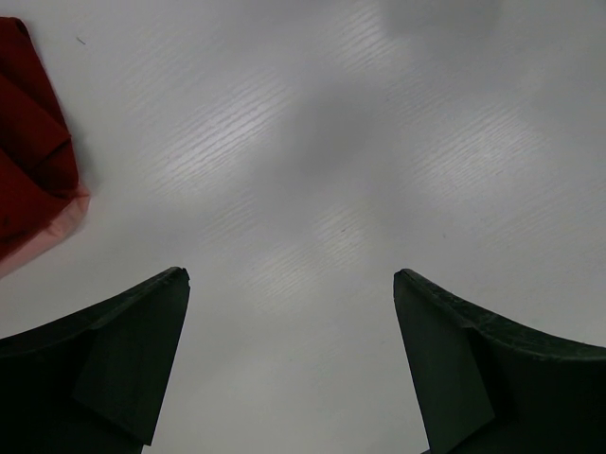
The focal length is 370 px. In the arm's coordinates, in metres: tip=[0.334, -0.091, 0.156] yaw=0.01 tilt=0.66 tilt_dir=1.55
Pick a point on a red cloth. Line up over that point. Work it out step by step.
Red cloth: pixel (28, 161)
Where the gripper would land: (294, 211)
Gap right in the picture ≈ -0.173 m
Gap up in the picture ≈ 0.042 m
Picture right, in the arm's axes = (cos(yaw), sin(yaw)) = (cos(0.01), sin(0.01)) = (1.000, 0.010)
Picture up, in the arm's axes = (-sin(yaw), cos(yaw)) = (-0.010, 1.000)
Move = gap right × picture right + gap up × picture up = -0.173 × (1.000, 0.010) + 0.042 × (-0.010, 1.000) = (-0.173, 0.040) m
Target = tip + move = (0.334, -0.091) + (-0.173, 0.040) = (0.161, -0.051) m
Distance to move = √((-0.173)² + 0.040²) = 0.178 m
Lined up to begin with (within 0.02 m)? 0.178 ≥ 0.02, so no
